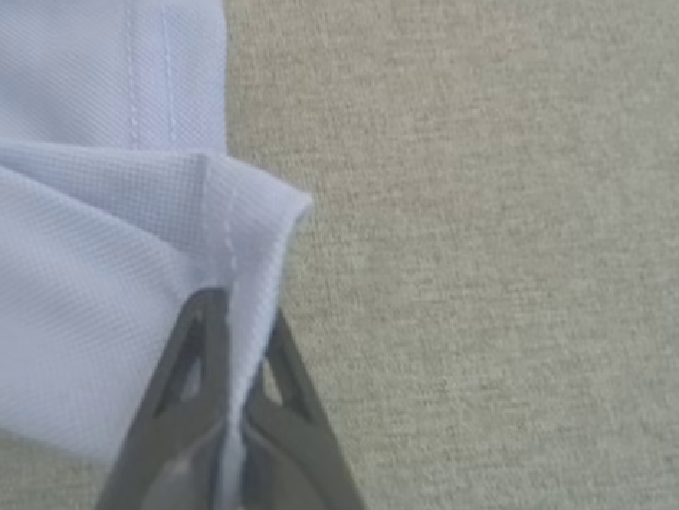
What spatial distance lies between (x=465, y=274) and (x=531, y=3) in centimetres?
8.9

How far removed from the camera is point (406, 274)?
0.180 metres

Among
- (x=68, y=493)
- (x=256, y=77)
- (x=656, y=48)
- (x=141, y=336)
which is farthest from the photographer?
(x=656, y=48)

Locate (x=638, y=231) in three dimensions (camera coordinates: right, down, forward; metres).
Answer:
(0.074, -0.006, 0.195)

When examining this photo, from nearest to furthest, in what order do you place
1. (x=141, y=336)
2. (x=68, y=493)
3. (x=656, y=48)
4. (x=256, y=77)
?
1. (x=141, y=336)
2. (x=68, y=493)
3. (x=256, y=77)
4. (x=656, y=48)

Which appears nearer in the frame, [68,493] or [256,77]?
[68,493]

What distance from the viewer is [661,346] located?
0.609 ft

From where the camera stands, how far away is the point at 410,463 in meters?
0.166

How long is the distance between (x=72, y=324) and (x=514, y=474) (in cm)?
10.5

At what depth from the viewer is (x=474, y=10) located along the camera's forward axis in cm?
21.4

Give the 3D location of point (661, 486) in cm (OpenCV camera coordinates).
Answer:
(7.1, 5.2, 17.5)

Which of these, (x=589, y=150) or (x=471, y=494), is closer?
(x=471, y=494)

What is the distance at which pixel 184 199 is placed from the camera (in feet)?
0.415

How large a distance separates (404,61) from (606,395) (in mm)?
100

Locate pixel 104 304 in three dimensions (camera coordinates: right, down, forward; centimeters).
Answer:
(-4.2, 0.9, 12.2)

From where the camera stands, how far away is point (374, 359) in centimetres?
17.1

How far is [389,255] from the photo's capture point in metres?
0.181

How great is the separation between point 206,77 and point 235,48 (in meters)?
0.039

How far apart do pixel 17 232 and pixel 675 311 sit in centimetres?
15.5

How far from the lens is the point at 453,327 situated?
0.177 meters

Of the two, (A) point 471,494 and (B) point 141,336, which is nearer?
(B) point 141,336

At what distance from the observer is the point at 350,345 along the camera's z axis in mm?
172

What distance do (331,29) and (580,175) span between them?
3.04 inches
